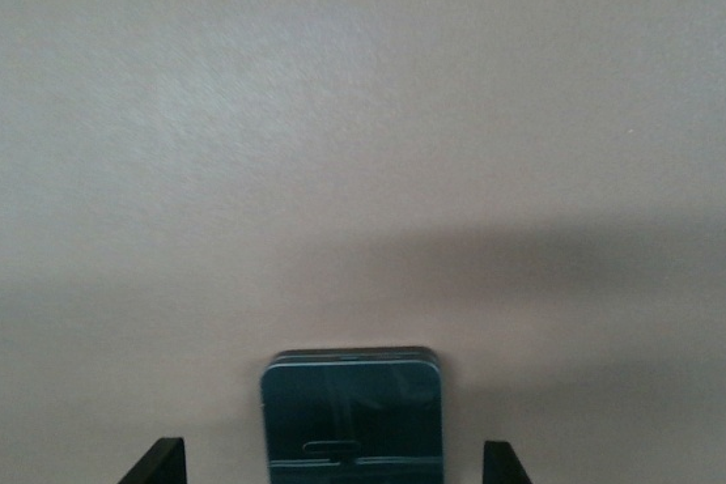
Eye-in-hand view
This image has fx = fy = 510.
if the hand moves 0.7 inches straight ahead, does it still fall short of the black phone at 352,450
yes
